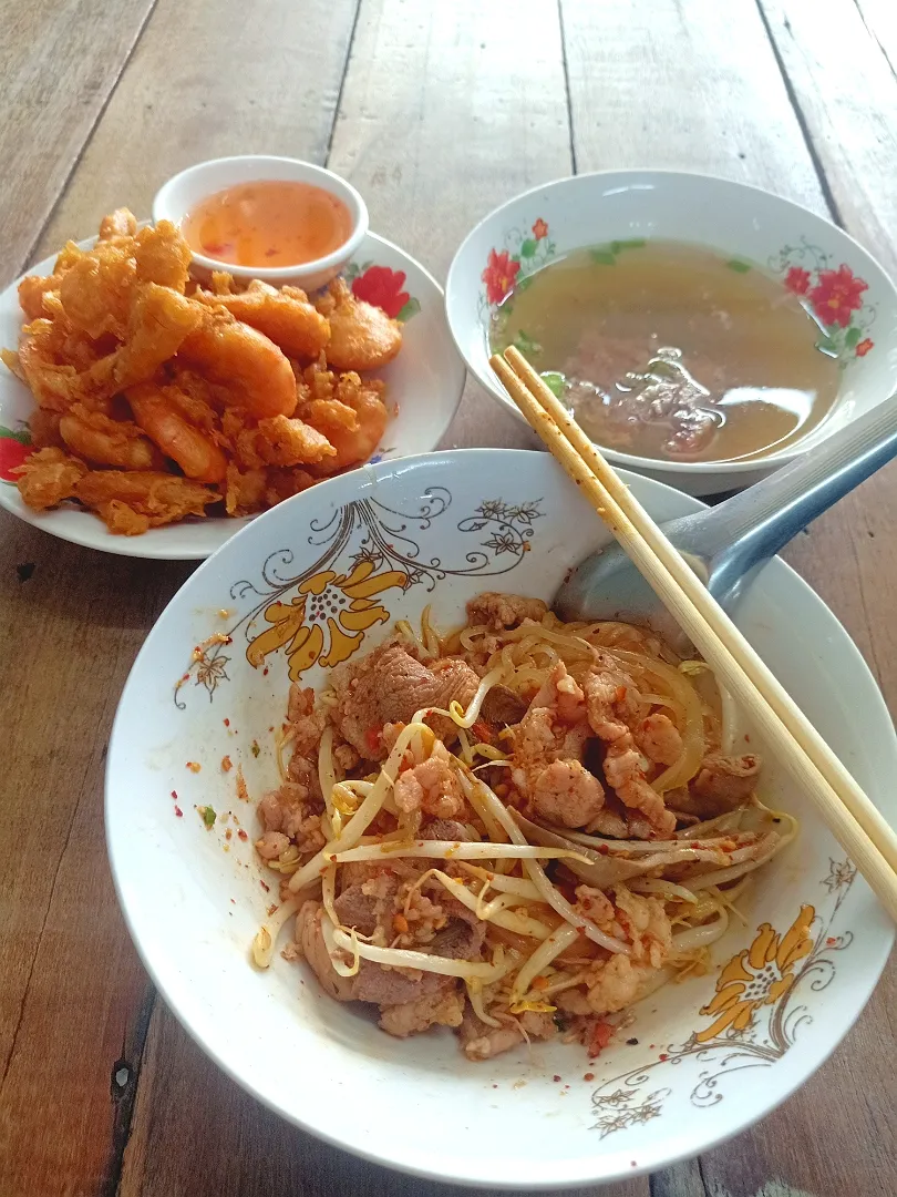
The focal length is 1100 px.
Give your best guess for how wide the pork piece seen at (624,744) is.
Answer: 18 millimeters
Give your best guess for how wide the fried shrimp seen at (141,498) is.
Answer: 19 millimeters
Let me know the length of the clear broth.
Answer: 122 millimeters
